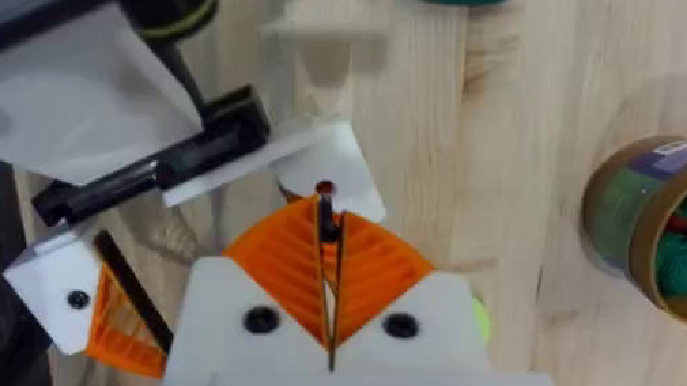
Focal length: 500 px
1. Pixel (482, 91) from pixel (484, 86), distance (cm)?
0.5 cm
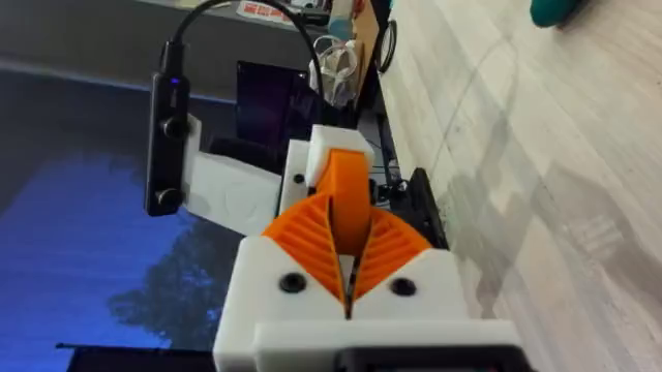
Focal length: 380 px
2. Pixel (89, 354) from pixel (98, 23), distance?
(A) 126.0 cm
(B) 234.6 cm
B
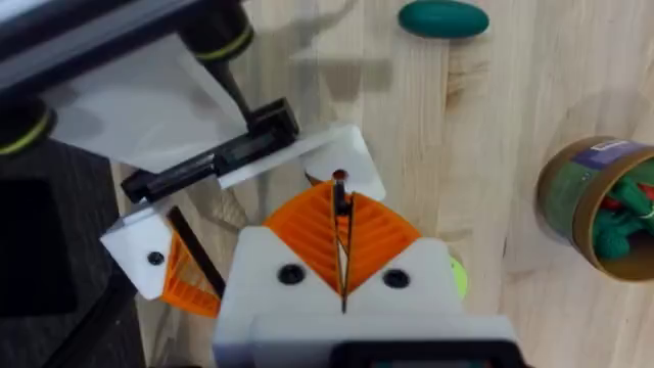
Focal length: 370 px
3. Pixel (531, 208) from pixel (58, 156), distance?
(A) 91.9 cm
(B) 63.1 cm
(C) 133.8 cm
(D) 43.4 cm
C
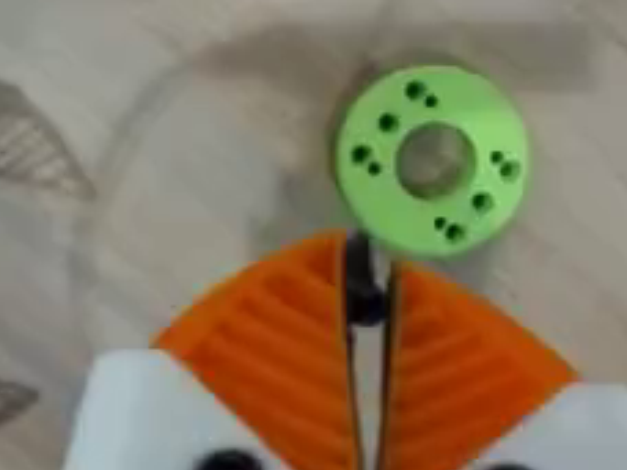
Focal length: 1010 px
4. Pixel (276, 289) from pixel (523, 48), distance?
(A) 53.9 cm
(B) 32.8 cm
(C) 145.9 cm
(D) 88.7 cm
B
